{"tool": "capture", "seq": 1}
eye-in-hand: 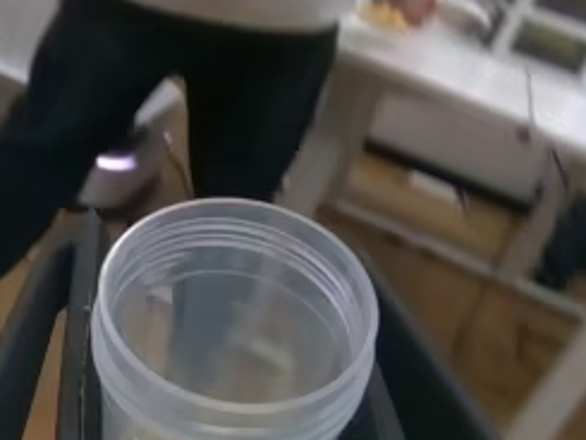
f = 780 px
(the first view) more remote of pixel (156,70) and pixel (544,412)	Pixel (544,412).
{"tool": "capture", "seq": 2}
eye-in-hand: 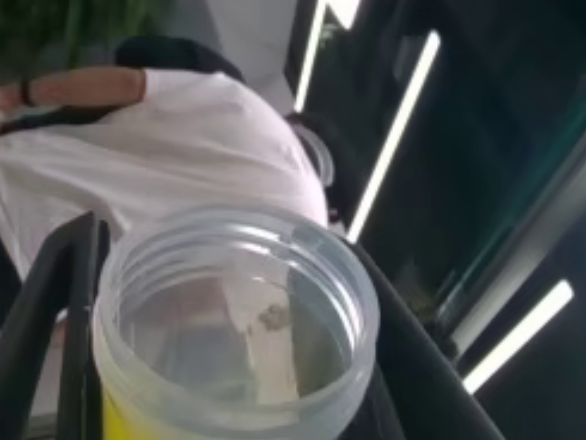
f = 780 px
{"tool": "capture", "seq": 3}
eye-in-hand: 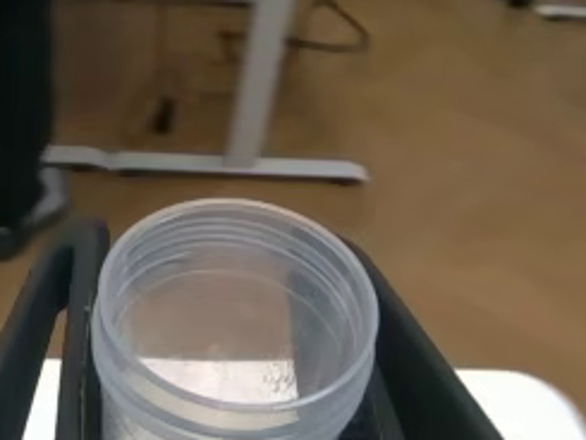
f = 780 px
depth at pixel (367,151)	2.00 meters.
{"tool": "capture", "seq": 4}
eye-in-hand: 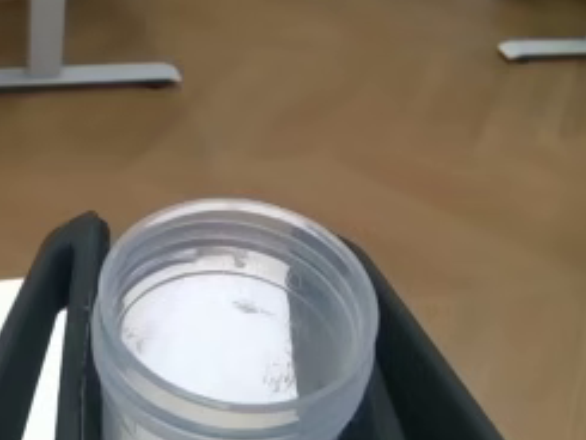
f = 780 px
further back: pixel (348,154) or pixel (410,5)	Pixel (410,5).
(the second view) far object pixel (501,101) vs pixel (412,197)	Pixel (412,197).
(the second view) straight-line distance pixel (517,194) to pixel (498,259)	0.44 meters.
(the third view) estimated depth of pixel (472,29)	2.69 meters.
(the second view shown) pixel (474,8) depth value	5.09 meters.
